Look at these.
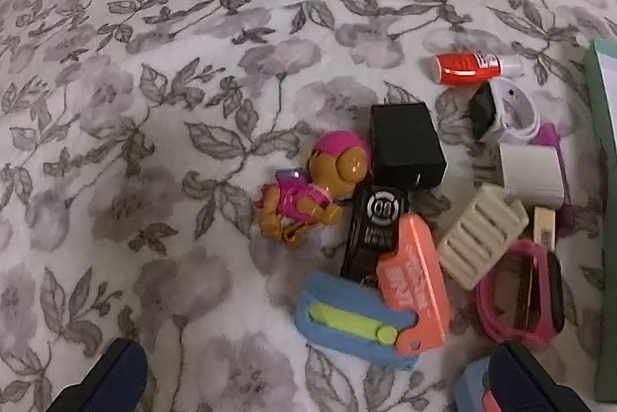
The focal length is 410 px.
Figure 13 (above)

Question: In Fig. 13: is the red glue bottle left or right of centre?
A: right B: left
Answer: A

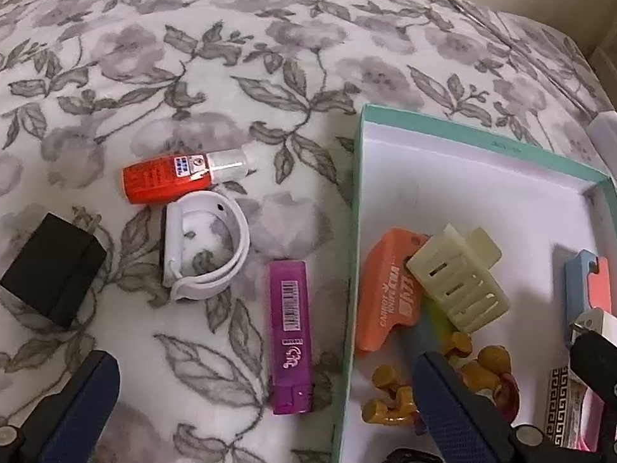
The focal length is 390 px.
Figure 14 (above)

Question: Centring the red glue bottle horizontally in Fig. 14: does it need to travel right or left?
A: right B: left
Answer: A

